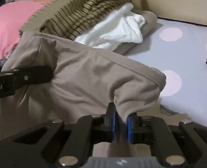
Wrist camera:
The distance from the camera to the pink pillow at <4, 23> is 29.3 inches.
The range from the camera to pixel <12, 129> is 7.8 inches.
The camera depth at pixel <150, 65> is 17.9 inches.
Checking pixel <161, 25> against pixel <200, 14>, the one with less depth is pixel <200, 14>.
The camera is separated from pixel <107, 118> by 4.2 inches.
Straight-line distance, pixel <161, 25> to the pink pillow at <4, 23>: 27.7 inches.
From the viewpoint of this photo, pixel <140, 0> is 24.8 inches away.
